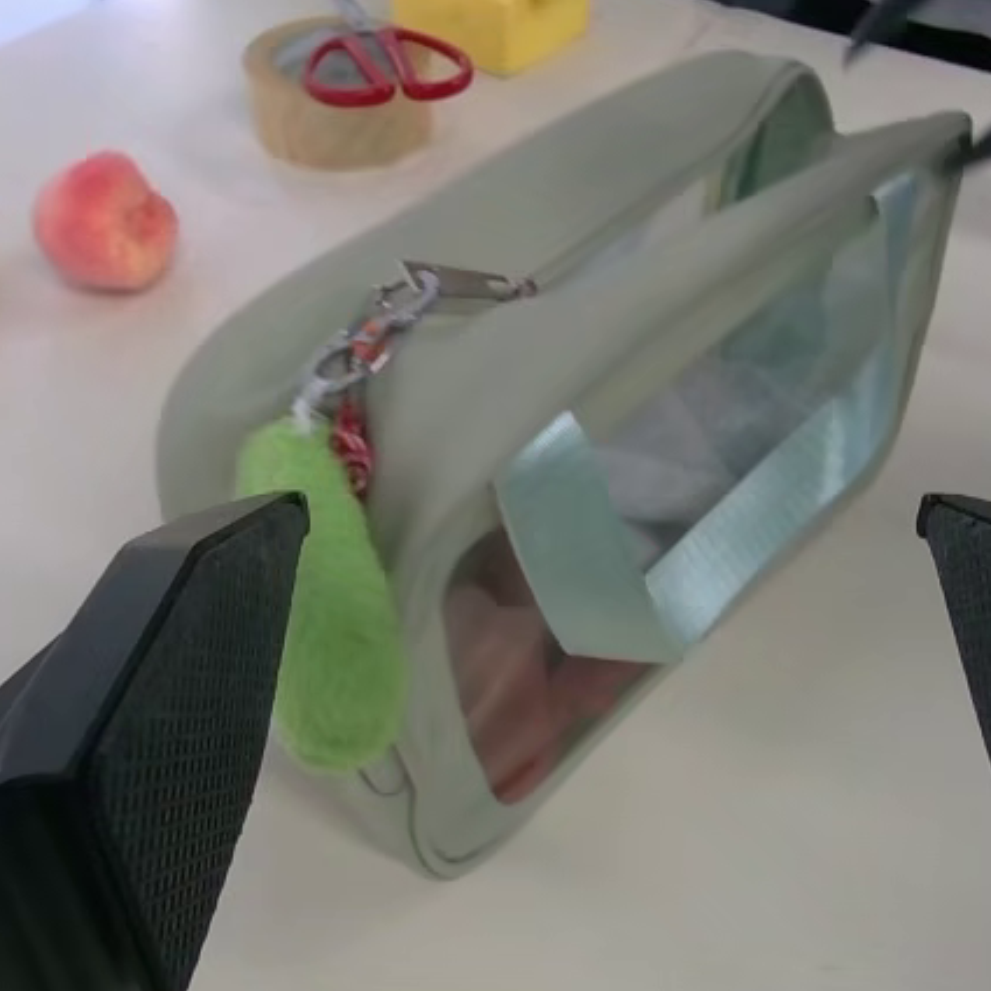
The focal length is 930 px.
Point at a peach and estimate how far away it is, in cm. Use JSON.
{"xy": [106, 229], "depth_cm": 40.1}
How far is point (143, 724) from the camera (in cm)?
6.5
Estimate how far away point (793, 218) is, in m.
0.218
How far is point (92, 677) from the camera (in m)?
0.064
